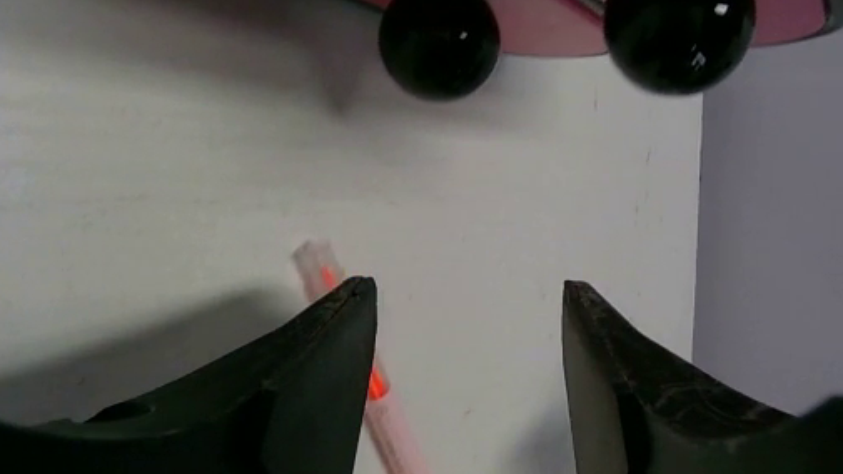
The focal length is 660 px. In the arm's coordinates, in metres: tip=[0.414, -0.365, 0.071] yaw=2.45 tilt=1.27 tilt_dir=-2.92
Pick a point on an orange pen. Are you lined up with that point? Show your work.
Orange pen: at (314, 259)
Going straight down, the gripper lands at: (296, 280)
Offset right in the image ≈ 0.008 m
Offset up in the image ≈ 0.005 m
Image right, in the arm's axes = (cos(yaw), sin(yaw)) = (cos(2.45), sin(2.45)) = (-0.770, 0.638)
Image up, in the arm's axes = (-sin(yaw), cos(yaw)) = (-0.638, -0.770)
Move = offset right · image right + offset up · image up = 0.008 · (-0.770, 0.638) + 0.005 · (-0.638, -0.770) = (-0.009, 0.001) m
New position = tip + move = (0.414, -0.365) + (-0.009, 0.001) = (0.405, -0.364) m
Length of the move = √((-0.009)² + 0.001²) = 0.009 m
Lined up (within 0.02 m)? 0.009 < 0.02, so yes
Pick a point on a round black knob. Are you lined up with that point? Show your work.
Round black knob: at (678, 25)
Going straight down, the gripper lands at: (296, 280)
Offset right in the image ≈ -0.002 m
Offset up in the image ≈ 0.054 m
Image right, in the arm's axes = (cos(yaw), sin(yaw)) = (cos(2.45), sin(2.45)) = (-0.770, 0.638)
Image up, in the arm's axes = (-sin(yaw), cos(yaw)) = (-0.638, -0.770)
Move = offset right · image right + offset up · image up = -0.002 · (-0.770, 0.638) + 0.054 · (-0.638, -0.770) = (-0.033, -0.043) m
New position = tip + move = (0.414, -0.365) + (-0.033, -0.043) = (0.381, -0.408) m
Length of the move = √((-0.033)² + (-0.043)²) = 0.054 m
Lined up (within 0.02 m)? 0.054 ≥ 0.02, so no
